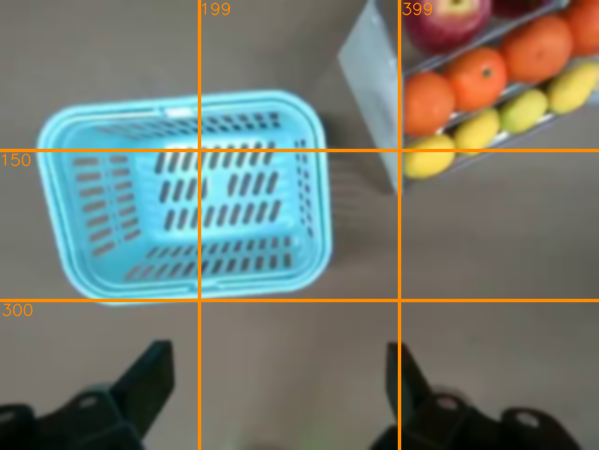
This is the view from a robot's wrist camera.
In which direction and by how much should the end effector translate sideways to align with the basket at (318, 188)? 2.4 cm right.
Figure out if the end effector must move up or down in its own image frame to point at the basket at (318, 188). Up.
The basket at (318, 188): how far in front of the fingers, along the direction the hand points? 27.7 cm.
